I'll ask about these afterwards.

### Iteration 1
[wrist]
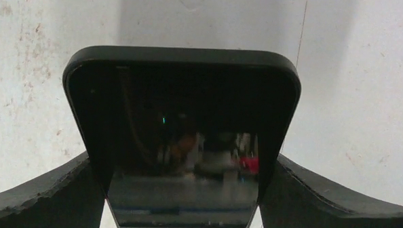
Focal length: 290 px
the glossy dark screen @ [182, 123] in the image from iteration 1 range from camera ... 9.4 centimeters

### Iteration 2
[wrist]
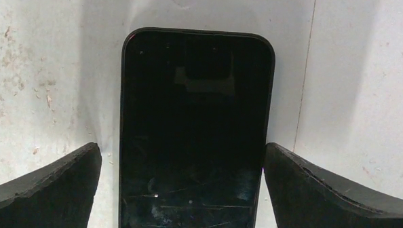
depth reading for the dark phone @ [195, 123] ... 14.4 centimeters
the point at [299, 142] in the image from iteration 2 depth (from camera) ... 15.3 centimeters
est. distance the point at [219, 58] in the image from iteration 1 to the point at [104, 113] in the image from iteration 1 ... 4.0 centimeters
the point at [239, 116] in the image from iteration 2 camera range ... 14.5 centimeters
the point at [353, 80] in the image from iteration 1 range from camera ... 17.1 centimeters
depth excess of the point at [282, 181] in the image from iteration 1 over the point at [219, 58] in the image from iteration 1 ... 2.7 centimeters
